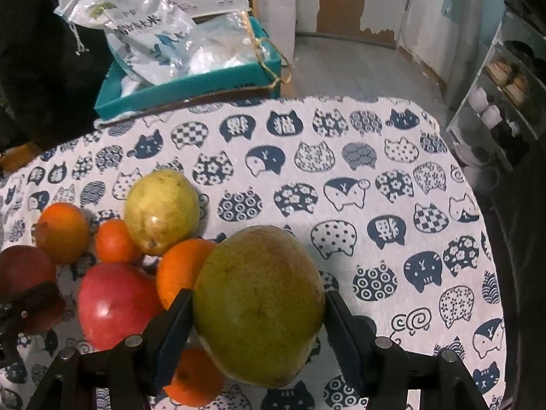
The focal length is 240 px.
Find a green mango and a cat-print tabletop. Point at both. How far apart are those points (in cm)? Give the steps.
Green mango: at (259, 305), depth ≈ 8.5 cm
Cat-print tabletop: at (348, 144), depth ≈ 23.6 cm
Offset across the image ≈ 15.5 cm
Depth offset = 23.6 - 8.5 = 15.1 cm
Distance = √(offset across the image² + depth offset²) = √(15.5² + 15.1²) = 21.6 cm
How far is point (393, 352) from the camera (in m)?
0.064
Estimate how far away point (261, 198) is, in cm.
22.6
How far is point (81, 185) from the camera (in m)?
0.236
